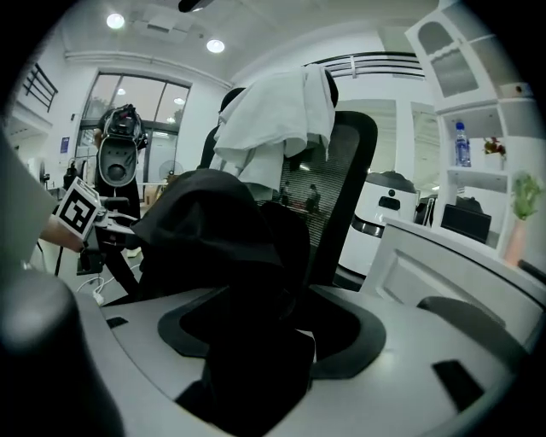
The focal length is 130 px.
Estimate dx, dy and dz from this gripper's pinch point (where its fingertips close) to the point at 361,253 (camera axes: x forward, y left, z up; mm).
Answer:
(811, -750, -216)

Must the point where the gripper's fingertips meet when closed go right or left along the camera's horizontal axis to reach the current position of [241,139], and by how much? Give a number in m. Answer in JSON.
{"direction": "left", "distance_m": 0.047}

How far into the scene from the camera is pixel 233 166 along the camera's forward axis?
292 mm

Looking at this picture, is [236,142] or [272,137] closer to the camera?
[272,137]

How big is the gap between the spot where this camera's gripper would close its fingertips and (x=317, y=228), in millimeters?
174

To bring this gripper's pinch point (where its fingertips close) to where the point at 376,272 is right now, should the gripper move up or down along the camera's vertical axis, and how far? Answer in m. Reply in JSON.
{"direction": "down", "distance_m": 0.088}

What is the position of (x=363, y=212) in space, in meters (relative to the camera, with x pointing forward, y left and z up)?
(0.892, -0.728, 0.066)

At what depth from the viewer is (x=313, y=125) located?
0.582 ft

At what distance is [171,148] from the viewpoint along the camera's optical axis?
3271 mm

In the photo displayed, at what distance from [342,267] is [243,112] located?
1.23 meters

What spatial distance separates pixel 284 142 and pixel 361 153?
16.7 cm

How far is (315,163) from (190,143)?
193.12 inches

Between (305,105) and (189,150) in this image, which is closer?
(305,105)

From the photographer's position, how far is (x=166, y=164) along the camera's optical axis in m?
3.13

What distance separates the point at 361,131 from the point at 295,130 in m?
0.19

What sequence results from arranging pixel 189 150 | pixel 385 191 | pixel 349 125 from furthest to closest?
1. pixel 189 150
2. pixel 385 191
3. pixel 349 125

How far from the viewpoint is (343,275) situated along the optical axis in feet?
3.21

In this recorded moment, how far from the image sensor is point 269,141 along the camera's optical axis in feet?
0.59

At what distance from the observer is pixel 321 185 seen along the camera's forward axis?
0.811 ft

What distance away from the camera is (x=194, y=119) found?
3.26m

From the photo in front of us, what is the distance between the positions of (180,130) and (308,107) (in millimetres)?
5012

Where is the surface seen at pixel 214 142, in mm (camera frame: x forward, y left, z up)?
(397, 201, 283)

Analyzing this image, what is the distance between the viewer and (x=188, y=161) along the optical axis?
364.3cm

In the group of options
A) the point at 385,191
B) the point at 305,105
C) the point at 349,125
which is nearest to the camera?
the point at 305,105

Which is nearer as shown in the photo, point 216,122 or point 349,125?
point 349,125

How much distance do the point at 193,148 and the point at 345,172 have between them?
493.9 cm

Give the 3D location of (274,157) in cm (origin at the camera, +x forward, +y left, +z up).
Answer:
(21.4, -0.6, 11.3)
